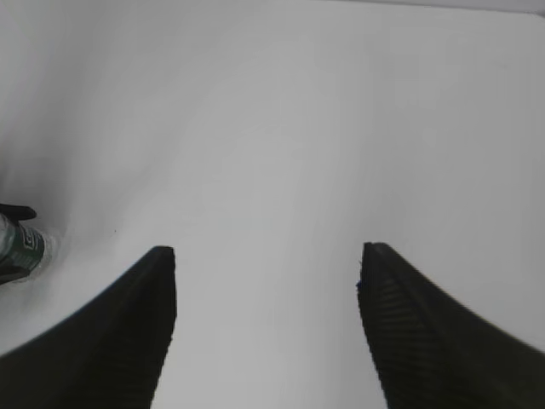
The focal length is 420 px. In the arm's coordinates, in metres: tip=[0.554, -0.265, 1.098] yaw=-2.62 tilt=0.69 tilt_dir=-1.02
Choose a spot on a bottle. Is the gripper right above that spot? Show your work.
Bottle: at (27, 249)
Spot straight below the gripper: (272, 292)
Error right in the picture ≈ -0.238 m
Error up in the picture ≈ 0.044 m
Picture right, in the arm's axes = (cos(yaw), sin(yaw)) = (cos(-2.62), sin(-2.62)) = (-0.867, -0.498)
Picture up, in the arm's axes = (-sin(yaw), cos(yaw)) = (0.498, -0.867)
Move = error right × picture right + error up × picture up = -0.238 × (-0.867, -0.498) + 0.044 × (0.498, -0.867) = (0.228, 0.080) m
Target = tip + move = (0.554, -0.265) + (0.228, 0.080) = (0.782, -0.185) m
Length of the move = √(0.228² + 0.080²) = 0.242 m
Lined up (within 0.02 m)? 0.242 ≥ 0.02, so no
